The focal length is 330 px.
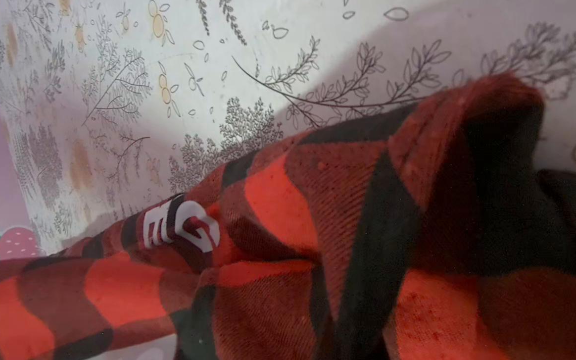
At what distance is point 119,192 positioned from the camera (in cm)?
30.7

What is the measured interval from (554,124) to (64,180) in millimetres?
471

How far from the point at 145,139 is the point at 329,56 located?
0.17m

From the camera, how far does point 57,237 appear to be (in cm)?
52.8

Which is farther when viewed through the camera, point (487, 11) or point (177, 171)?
point (177, 171)

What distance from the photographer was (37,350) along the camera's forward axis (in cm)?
21.3

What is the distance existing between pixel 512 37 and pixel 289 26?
7.9 cm

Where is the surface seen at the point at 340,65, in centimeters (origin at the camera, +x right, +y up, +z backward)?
(1.8, 3.7, -11.1)

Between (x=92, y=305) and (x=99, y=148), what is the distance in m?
0.16

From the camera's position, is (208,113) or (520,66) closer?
(520,66)

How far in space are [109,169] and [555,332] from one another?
0.32 m

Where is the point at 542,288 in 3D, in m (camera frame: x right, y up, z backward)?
(0.057, -0.023, -0.069)

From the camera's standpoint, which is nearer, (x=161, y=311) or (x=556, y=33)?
(x=556, y=33)

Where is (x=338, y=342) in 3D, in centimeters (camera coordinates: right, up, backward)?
(1.2, -3.3, -7.9)

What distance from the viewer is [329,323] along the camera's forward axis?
0.09m

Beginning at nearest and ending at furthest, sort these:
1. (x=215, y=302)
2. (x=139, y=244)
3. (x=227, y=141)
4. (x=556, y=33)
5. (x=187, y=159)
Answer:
(x=556, y=33) → (x=215, y=302) → (x=227, y=141) → (x=187, y=159) → (x=139, y=244)

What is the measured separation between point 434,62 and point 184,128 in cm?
15.2

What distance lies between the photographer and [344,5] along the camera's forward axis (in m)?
0.10

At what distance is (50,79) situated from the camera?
379 mm

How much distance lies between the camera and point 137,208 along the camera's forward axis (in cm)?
28.4

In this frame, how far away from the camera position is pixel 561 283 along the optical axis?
0.216 ft

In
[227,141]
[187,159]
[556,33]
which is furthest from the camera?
[187,159]

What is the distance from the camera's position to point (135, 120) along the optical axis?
249 millimetres
